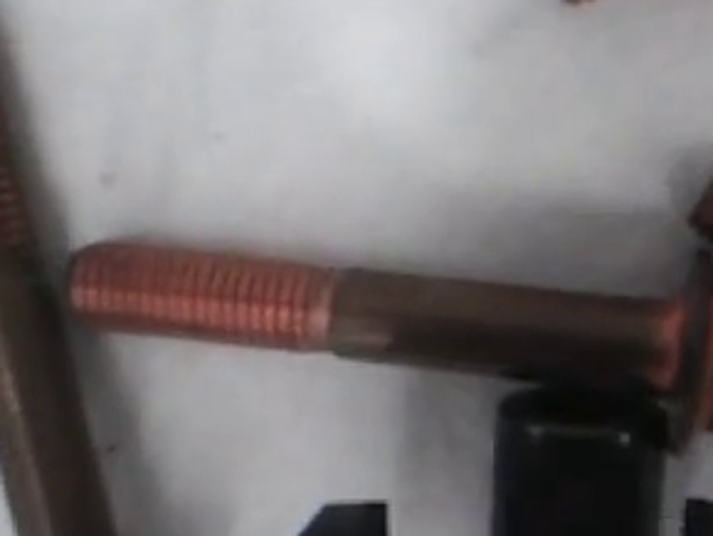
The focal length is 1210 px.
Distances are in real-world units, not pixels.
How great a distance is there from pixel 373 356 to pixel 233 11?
4.0 cm

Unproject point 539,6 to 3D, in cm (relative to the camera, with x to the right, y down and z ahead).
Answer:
(1.9, -2.8, 12.7)

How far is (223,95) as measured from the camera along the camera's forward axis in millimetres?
134

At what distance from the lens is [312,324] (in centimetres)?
12.2

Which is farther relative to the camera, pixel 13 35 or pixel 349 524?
pixel 13 35

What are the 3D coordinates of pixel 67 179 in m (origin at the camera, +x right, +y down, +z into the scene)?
(-0.031, -0.010, 0.139)

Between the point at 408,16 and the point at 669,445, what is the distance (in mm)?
52

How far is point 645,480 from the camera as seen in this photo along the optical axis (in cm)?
11.2

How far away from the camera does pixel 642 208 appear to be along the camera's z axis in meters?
0.128

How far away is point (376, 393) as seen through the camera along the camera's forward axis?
5.33 inches

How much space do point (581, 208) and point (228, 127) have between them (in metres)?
0.039

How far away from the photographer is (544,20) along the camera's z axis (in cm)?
12.7

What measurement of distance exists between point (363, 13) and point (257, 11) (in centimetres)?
1.1

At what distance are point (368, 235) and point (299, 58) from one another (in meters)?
0.020

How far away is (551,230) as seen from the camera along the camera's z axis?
5.11 inches

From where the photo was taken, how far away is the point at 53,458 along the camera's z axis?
131mm

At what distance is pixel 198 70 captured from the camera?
0.441ft

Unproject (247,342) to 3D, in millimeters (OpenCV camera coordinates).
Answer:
(-11, 7, 125)
